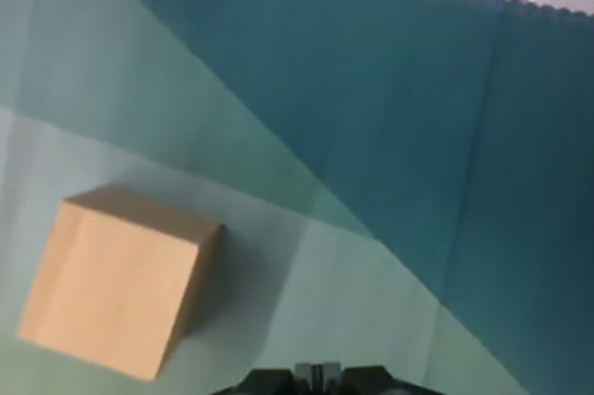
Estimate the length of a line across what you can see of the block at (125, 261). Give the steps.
Real span ≈ 7.4 cm
Endpoints: (92, 361), (147, 199)
Span in the image = sqrt((147 - 92)^2 + (361 - 199)^2) = 171 px
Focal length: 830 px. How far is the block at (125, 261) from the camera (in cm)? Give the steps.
Depth = focal length * real span / span in the image = 830 * 7.4 / 171 = 35.9 cm
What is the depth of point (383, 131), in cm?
39.0
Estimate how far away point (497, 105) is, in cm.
38.9
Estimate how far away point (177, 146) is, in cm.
39.2
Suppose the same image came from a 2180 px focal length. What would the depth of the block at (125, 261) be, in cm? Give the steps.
Depth = focal length * real span / span in the image = 2180 * 7.4 / 171 = 94.3 cm
